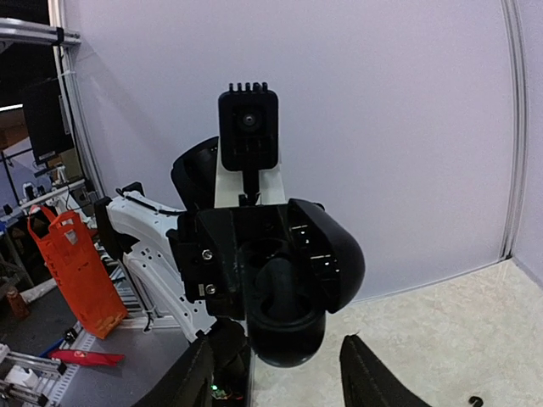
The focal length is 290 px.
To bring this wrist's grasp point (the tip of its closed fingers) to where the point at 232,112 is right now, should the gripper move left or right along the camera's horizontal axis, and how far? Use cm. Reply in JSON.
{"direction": "left", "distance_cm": 2.4}

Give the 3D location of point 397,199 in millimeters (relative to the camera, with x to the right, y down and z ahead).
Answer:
(275, -6, 600)

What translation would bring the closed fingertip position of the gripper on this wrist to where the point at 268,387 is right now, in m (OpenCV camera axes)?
(-0.009, 0.295, 0.374)

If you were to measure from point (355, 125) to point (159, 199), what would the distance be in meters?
0.44

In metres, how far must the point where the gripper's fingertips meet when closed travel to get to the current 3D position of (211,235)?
0.07

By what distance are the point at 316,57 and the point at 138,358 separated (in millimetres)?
762

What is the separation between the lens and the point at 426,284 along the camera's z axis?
0.69m

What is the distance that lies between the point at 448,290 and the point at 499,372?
260mm

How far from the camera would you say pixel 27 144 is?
2.77 metres

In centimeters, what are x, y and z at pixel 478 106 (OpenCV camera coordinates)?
(46.9, -21.9, 51.8)

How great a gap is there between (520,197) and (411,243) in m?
0.35

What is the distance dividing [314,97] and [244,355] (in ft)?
1.74

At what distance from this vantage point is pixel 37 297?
7.499ft

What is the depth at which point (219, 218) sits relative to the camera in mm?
161

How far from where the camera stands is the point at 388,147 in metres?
0.56

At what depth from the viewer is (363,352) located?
3.01 inches

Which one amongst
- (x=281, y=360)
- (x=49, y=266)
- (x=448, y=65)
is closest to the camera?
(x=281, y=360)

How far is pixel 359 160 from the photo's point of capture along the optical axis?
0.57 meters

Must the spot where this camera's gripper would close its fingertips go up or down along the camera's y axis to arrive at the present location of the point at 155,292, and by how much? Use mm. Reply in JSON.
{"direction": "down", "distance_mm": 99}

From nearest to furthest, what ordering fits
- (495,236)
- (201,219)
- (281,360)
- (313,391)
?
1. (281,360)
2. (201,219)
3. (313,391)
4. (495,236)

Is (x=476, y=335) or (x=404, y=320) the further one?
(x=404, y=320)

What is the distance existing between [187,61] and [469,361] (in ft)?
2.57

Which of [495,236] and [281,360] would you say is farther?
[495,236]

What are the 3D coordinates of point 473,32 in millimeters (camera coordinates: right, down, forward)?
(443, -376, 456)

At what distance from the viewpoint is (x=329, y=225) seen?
3.73 inches

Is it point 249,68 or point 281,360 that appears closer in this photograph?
point 281,360

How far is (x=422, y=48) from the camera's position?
0.48 m
